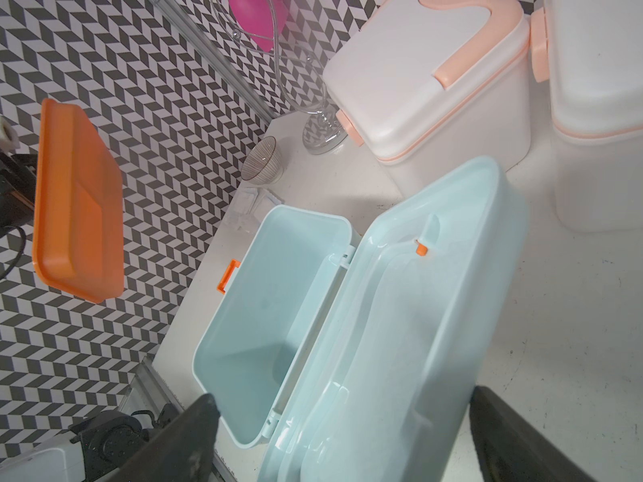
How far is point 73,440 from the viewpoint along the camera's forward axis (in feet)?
1.167

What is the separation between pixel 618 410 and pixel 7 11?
3.051 ft

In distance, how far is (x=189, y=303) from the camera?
634 mm

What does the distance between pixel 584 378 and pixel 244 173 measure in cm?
62.8

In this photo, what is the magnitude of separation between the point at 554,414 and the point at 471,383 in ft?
0.663

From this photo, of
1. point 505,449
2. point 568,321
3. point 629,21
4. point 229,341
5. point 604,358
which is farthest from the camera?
point 229,341

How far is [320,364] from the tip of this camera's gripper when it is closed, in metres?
0.149

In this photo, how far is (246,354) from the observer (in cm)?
37.1

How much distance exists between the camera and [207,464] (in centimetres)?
8.9

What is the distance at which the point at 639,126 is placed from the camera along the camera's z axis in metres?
0.145

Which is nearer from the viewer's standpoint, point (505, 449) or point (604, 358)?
point (505, 449)

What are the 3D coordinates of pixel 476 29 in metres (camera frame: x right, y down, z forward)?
(0.127, -0.162, 0.227)

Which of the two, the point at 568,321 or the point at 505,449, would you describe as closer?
the point at 505,449

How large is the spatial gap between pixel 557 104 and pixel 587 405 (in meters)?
0.210

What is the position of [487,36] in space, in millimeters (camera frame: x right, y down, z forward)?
(133, -154, 222)

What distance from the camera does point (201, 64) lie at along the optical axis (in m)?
0.714

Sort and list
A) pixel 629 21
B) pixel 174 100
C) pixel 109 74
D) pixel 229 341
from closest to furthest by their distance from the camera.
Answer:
pixel 629 21
pixel 229 341
pixel 109 74
pixel 174 100

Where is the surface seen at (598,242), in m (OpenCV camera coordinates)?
(0.252, 0.001, 0.242)

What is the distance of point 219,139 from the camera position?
0.766 metres

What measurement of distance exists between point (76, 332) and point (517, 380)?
2.514ft

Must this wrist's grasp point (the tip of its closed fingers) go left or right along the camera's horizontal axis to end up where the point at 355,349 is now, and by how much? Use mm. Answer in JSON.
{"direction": "right", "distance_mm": 27}

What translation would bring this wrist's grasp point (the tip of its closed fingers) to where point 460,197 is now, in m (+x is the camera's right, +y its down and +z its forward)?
(0.073, -0.076, 0.051)

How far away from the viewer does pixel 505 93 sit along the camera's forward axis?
24.9 cm

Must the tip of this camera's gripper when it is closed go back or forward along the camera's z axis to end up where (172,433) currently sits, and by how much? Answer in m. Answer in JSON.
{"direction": "back", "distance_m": 0.018}

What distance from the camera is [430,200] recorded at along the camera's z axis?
6.57 inches

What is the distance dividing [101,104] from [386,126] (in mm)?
632

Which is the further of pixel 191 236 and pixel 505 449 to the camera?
pixel 191 236
